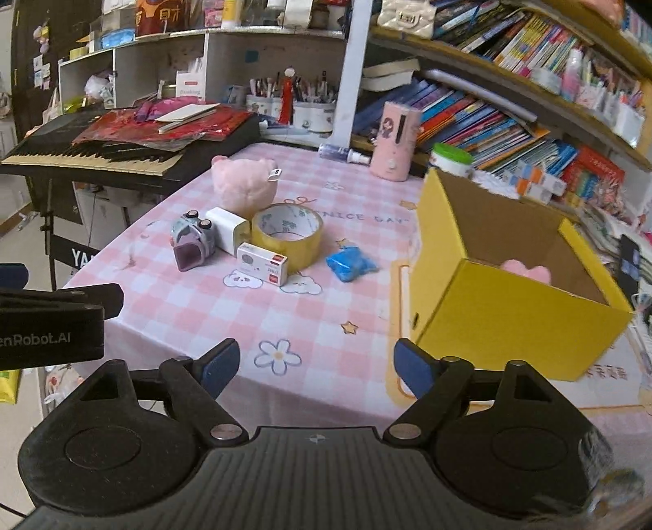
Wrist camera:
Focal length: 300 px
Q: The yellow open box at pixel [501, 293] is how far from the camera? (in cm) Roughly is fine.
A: 21
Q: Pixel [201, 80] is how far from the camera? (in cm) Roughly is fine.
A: 74
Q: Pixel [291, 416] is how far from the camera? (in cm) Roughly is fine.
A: 25
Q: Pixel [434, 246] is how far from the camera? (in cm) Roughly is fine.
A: 29
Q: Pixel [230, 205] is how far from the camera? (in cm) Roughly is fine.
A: 35
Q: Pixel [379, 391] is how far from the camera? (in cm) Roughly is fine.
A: 24
